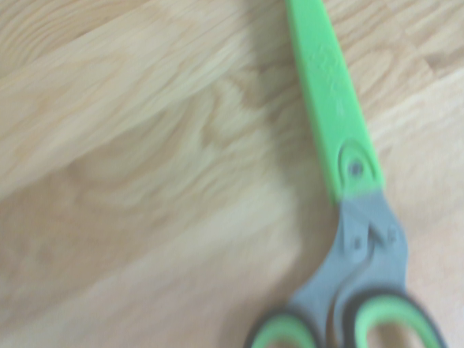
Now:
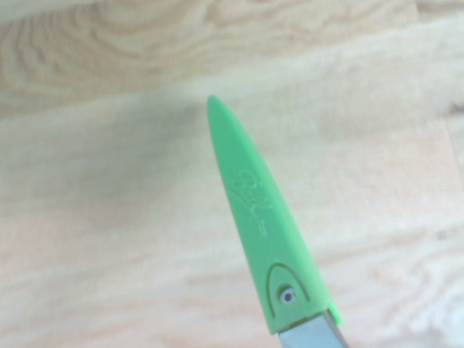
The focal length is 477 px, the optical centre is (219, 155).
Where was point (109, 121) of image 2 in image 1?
[124, 300]
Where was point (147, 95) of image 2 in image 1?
[162, 253]
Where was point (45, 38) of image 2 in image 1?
[24, 222]
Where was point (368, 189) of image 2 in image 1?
[457, 290]
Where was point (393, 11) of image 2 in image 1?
[407, 80]
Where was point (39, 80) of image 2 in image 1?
[28, 275]
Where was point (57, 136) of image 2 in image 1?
[64, 338]
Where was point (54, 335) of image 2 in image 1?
out of view
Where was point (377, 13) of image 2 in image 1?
[391, 87]
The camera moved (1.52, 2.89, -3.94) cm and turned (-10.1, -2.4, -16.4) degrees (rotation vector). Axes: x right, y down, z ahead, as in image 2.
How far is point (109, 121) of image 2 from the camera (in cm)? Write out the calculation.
Match in image 1: (124, 300)
Lens distortion: small
With the camera's turn undone = (124, 300) rotated by (10.1, 2.4, 16.4) degrees = (123, 184)
Parallax in y = 184 - 121 = 63 px
Pixels from centre = 184 - 155 = 29 px
Depth = (focal length * move down - pixels from centre * move ahead) / parallax = (477 * 2.89 - 29 * (-3.94)) / 63 = (1378.53 - (-114.26)) / 63 = 1492.79 / 63 = 23.7 cm
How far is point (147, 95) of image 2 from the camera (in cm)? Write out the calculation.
Match in image 1: (162, 253)
Lens distortion: small
With the camera's turn undone = (162, 253) rotated by (10.1, 2.4, 16.4) degrees = (170, 152)
Parallax in y = 152 - 95 = 57 px
Pixels from centre = 152 - 155 = -3 px
Depth = (focal length * move down - pixels from centre * move ahead) / parallax = (477 * 2.89 - (-3) * (-3.94)) / 57 = (1378.53 - 11.82) / 57 = 1366.71 / 57 = 24.0 cm
